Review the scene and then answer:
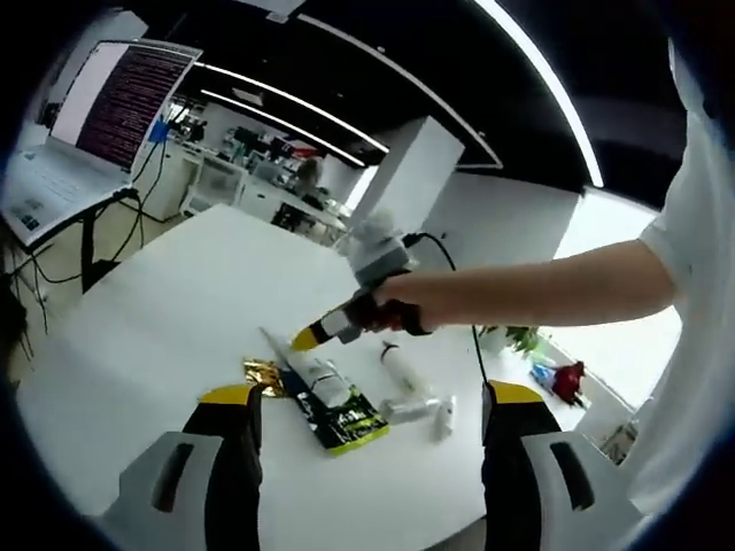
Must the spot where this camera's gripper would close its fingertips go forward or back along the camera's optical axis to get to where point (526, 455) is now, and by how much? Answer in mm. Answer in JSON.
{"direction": "back", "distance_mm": 77}

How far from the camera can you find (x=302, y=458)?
19.7 cm

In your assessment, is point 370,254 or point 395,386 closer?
point 370,254

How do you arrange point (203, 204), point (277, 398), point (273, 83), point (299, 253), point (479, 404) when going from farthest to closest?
1. point (273, 83)
2. point (203, 204)
3. point (299, 253)
4. point (479, 404)
5. point (277, 398)

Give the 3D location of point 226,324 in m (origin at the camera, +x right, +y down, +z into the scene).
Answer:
(-0.231, 0.078, 0.330)

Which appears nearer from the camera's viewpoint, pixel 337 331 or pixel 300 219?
pixel 337 331

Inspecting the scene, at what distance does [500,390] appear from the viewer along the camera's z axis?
0.088 meters

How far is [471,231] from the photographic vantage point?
324.5 cm

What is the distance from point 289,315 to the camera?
46.8cm

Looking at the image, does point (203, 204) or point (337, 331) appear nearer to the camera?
point (337, 331)

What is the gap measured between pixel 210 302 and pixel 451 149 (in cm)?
338.0

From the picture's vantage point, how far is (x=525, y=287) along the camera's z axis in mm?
200

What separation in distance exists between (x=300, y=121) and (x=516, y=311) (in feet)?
20.229

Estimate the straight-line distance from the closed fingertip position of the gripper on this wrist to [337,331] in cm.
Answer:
15.0

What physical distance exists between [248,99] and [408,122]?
4.083 metres

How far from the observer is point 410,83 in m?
2.249

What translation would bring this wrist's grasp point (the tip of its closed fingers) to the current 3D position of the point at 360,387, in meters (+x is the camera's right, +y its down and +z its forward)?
(-0.018, 0.134, 0.245)

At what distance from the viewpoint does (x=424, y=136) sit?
2.706 m

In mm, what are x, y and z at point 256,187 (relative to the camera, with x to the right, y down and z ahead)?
(-1163, -874, 2133)

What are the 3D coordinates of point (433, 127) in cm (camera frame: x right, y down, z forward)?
(79.6, -191.9, 269.2)

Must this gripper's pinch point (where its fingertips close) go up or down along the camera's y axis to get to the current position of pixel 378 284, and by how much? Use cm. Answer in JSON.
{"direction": "up", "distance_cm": 4.0}

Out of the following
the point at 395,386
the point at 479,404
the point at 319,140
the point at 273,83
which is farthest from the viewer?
the point at 319,140

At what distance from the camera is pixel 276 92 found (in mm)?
3608

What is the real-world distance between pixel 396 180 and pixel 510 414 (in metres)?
3.044

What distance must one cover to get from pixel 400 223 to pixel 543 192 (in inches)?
78.65

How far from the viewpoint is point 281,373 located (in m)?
0.306

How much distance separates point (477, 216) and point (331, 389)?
11.432 ft
